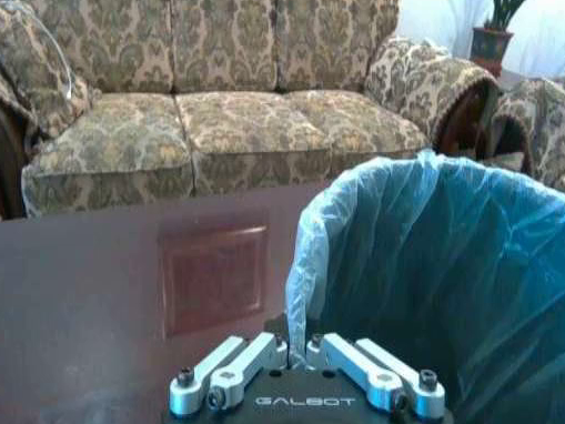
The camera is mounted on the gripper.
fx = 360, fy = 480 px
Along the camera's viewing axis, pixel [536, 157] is 151.9 cm out.
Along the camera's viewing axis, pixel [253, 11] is 173.1 cm out.
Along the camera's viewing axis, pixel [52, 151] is 111.4 cm out.
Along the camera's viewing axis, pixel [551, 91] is 149.7 cm out.
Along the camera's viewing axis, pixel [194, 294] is 62.5 cm out.
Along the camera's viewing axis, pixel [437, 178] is 28.5 cm out.
